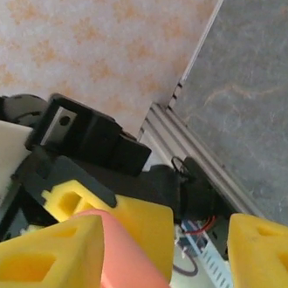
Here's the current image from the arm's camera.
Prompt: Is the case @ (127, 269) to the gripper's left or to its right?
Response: left

